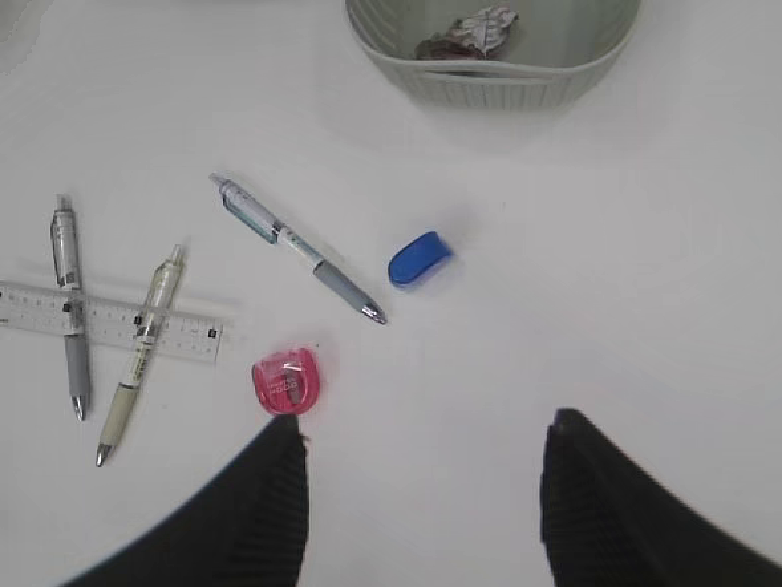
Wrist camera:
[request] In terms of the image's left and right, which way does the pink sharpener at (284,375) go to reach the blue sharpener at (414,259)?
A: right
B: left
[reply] A
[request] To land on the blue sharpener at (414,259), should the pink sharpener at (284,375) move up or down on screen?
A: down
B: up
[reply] B
